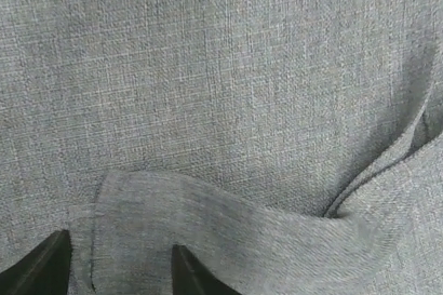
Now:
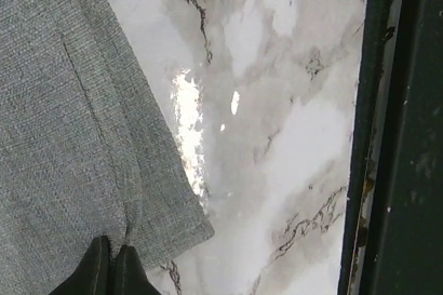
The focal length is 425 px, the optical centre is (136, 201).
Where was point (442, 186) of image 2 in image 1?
out of view
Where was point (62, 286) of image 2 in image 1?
on the gripper
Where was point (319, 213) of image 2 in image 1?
out of view
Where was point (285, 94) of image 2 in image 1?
out of view
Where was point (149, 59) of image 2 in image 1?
out of view
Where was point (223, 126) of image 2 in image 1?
out of view
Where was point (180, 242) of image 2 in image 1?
out of view
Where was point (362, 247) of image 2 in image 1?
out of view
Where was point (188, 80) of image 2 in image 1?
out of view
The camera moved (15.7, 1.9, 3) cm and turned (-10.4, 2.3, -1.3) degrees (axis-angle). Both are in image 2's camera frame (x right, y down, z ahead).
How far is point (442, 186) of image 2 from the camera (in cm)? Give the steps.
In image 1: out of view, so can't triangulate
Depth by eye ≈ 18.8 cm
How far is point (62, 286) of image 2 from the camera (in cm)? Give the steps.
In image 1: it moves with the camera, so can't triangulate
Depth by eye ≈ 10.2 cm
